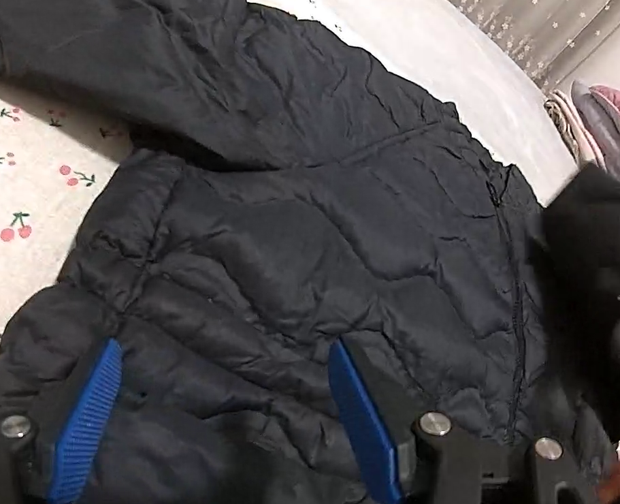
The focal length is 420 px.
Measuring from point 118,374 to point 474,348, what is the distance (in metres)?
0.224

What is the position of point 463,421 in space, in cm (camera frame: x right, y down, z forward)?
(9.5, 9.8, 22.5)

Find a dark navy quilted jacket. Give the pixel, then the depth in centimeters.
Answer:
[274,219], 20.9 centimeters

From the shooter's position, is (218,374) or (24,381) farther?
(218,374)

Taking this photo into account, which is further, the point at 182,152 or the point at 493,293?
the point at 493,293

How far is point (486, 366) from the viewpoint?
25.7cm

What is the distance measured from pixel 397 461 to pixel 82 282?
0.130 meters

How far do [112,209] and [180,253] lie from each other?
0.117 ft

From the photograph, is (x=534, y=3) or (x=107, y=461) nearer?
(x=107, y=461)

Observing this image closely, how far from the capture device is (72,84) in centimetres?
17.3

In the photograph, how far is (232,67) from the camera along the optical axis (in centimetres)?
23.8

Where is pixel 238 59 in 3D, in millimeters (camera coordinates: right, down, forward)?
(-42, -125, 251)

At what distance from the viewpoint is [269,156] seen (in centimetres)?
22.8

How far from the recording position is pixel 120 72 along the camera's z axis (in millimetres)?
185

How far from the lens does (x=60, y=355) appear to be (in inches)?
4.90

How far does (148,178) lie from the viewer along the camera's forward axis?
0.597ft

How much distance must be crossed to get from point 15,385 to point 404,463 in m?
0.122

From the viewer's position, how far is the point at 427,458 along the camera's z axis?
0.073 meters
